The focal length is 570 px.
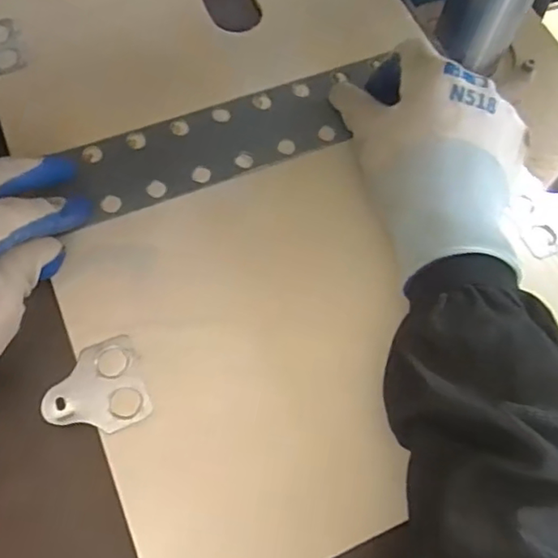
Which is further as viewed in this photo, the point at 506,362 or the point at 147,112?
the point at 147,112

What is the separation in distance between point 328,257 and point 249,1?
0.754 feet

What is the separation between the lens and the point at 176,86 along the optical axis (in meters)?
0.41

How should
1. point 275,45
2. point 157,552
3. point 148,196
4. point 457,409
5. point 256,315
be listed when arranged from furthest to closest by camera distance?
point 275,45 → point 148,196 → point 256,315 → point 157,552 → point 457,409

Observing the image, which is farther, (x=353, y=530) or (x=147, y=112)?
(x=147, y=112)

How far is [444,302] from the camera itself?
279 mm

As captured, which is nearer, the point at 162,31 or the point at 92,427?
the point at 92,427

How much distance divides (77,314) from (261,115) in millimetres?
180

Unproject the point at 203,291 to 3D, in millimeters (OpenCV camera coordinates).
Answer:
(-44, 7, 329)

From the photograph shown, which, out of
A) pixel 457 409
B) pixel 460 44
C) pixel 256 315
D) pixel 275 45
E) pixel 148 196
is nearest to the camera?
pixel 457 409

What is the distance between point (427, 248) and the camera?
309 mm

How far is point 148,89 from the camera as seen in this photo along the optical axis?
0.41 meters

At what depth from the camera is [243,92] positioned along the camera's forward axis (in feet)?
1.31

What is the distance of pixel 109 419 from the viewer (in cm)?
30.1

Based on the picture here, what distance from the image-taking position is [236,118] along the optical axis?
0.39 metres

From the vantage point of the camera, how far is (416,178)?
31.1cm

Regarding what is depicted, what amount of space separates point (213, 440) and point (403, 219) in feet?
0.51

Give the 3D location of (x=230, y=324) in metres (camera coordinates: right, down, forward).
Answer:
(-0.027, 0.026, 0.321)

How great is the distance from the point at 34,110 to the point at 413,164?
0.25 metres

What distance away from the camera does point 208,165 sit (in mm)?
372

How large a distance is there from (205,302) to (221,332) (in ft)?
0.07

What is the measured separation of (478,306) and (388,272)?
0.203 ft

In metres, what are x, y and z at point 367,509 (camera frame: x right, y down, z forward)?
(0.045, 0.116, 0.288)
